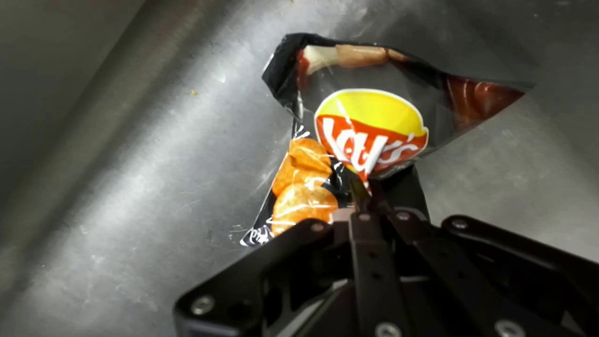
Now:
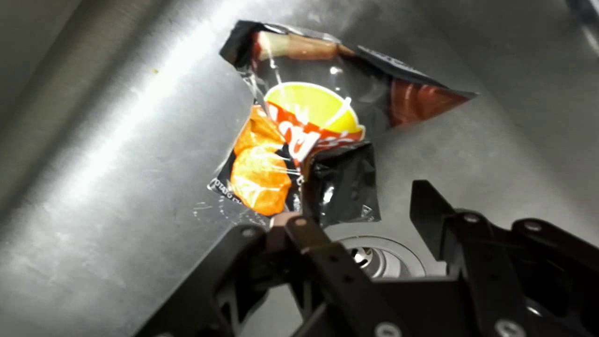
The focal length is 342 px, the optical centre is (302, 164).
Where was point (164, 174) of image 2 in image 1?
[200, 196]
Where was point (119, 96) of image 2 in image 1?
[159, 118]
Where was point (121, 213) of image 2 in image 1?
[156, 235]
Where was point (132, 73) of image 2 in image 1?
[172, 96]
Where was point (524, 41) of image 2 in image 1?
[576, 57]
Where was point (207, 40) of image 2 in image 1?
[248, 61]
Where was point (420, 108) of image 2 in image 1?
moved
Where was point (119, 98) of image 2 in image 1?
[159, 121]
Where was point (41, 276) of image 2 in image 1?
[74, 299]
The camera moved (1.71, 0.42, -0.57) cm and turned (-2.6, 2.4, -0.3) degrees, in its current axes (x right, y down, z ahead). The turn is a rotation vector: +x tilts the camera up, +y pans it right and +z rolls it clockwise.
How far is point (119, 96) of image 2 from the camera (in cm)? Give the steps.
Match in image 1: (159, 118)
Lens distortion: small
With the camera's turn undone = (159, 118) rotated by (2.6, -2.4, 0.3) degrees = (141, 100)
Disparity in x = 141 − 119 = 22 px
Pixels from centre = 141 − 302 = -161 px
Depth = (focal length × move right − pixels from centre × move ahead) / disparity = (342 × 1.71 − (-161) × (-0.57)) / 22 = (584.82 − 91.77) / 22 = 493.05 / 22 = 22.4 cm
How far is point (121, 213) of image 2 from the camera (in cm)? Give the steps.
Match in image 1: (156, 235)
Lens distortion: small
With the camera's turn undone = (156, 235) rotated by (2.6, -2.4, 0.3) degrees = (140, 219)
Disparity in x = 140 − 121 = 19 px
Pixels from centre = 140 − 302 = -162 px
Depth = (focal length × move right − pixels from centre × move ahead) / disparity = (342 × 1.71 − (-162) × (-0.57)) / 19 = (584.82 − 92.34) / 19 = 492.48 / 19 = 25.9 cm
